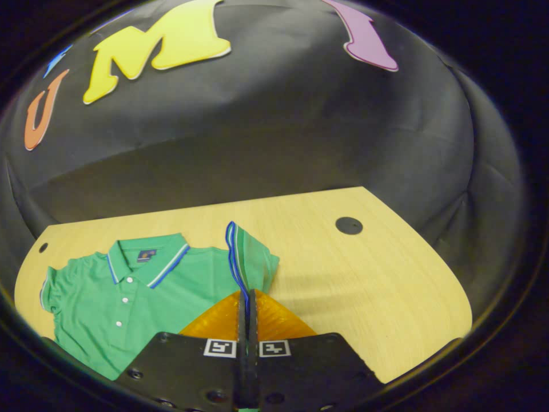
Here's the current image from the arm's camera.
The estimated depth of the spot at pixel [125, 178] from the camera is 29 centimeters.
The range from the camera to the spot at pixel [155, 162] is 29 centimeters.
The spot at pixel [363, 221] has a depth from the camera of 34 centimeters.
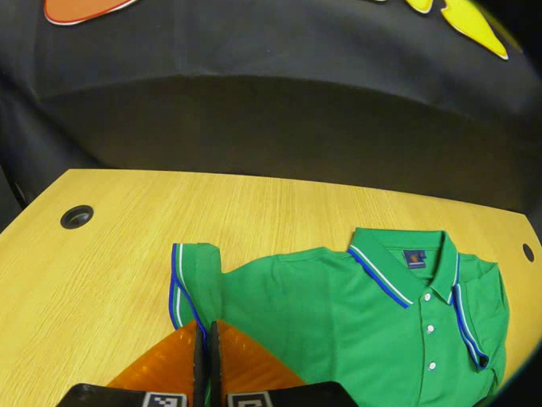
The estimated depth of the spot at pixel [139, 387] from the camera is 6 centimeters.
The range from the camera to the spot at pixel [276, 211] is 32 centimeters.
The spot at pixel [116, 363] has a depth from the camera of 13 centimeters.
